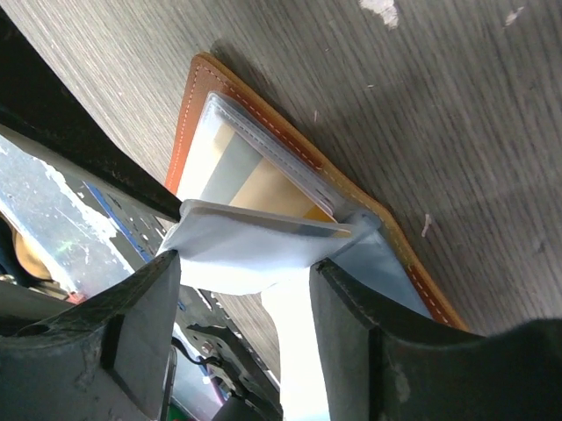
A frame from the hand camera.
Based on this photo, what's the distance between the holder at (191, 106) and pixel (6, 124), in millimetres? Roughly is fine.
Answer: 80 millimetres or so.
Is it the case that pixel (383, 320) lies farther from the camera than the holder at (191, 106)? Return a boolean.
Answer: false
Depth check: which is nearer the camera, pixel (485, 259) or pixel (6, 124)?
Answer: Pixel (6, 124) is nearer.
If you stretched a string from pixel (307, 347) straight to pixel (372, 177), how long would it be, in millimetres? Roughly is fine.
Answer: My estimate is 93 millimetres.
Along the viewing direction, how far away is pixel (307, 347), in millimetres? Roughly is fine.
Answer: Pixel (307, 347) sits about 176 millimetres away.
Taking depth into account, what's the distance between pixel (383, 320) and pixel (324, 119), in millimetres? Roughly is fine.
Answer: I get 65 millimetres.
